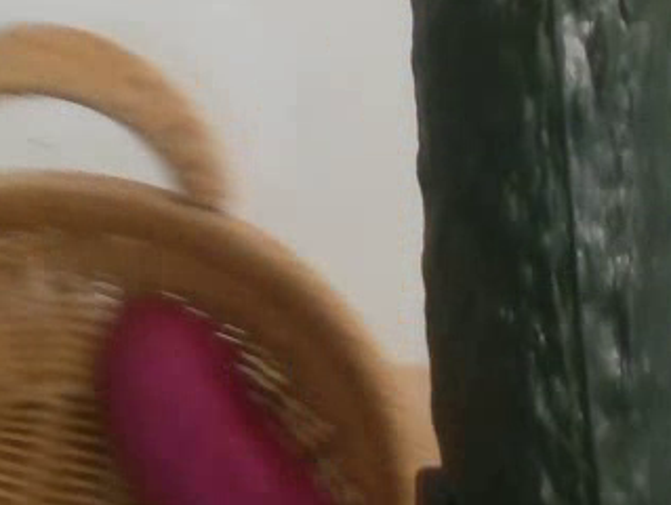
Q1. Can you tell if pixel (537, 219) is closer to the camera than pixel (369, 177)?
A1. yes

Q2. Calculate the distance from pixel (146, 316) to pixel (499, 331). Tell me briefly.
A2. They're about 27.5 cm apart.

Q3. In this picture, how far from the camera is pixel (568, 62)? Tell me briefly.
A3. Estimated at 13.8 cm.

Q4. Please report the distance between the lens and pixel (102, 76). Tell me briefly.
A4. Its depth is about 37.8 cm.

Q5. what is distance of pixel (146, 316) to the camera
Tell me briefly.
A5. 40.5 cm.

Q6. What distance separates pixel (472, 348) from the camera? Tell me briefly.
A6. It's roughly 14.5 cm from the lens.

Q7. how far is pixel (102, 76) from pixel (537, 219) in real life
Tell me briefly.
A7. Looks like 26.0 cm.

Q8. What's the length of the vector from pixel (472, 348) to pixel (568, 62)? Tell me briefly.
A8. Estimated: 3.3 cm.

